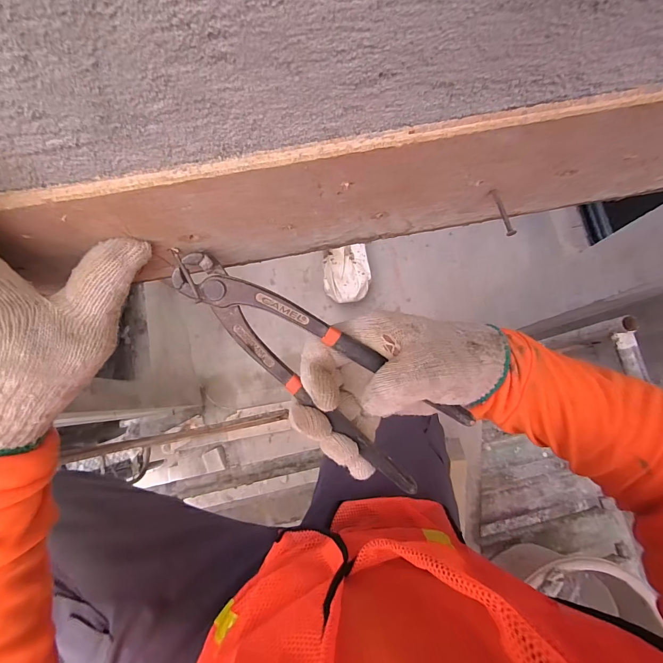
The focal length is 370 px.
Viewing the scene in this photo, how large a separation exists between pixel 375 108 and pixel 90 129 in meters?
0.114

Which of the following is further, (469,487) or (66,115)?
(469,487)

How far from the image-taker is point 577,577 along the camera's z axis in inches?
26.00

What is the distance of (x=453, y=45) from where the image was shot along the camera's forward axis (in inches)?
5.28

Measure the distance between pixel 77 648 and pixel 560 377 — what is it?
549mm

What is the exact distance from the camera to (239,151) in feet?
0.545

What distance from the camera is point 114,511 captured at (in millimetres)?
463

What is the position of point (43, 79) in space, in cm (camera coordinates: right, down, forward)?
(-9.2, -8.1, 11.7)

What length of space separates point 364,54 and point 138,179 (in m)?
0.109

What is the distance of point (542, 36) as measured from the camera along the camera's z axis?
0.453 ft

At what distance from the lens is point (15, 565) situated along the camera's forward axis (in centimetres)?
21.2

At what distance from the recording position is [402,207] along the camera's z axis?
23.3 cm

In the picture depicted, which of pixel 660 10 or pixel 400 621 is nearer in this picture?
pixel 660 10

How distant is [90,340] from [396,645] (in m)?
0.256

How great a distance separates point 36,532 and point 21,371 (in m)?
0.111

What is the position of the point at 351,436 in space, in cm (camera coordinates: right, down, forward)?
(1.4, 7.3, 25.3)

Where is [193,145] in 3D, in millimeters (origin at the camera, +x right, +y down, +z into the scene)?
(-60, -80, 158)

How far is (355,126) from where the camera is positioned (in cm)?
16.6

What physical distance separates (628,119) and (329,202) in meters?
0.156

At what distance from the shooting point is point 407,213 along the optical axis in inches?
9.61

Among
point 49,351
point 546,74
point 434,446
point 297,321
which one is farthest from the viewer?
point 434,446

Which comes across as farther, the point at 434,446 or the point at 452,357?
the point at 434,446

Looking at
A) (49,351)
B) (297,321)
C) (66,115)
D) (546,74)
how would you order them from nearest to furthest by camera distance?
(66,115) → (546,74) → (49,351) → (297,321)
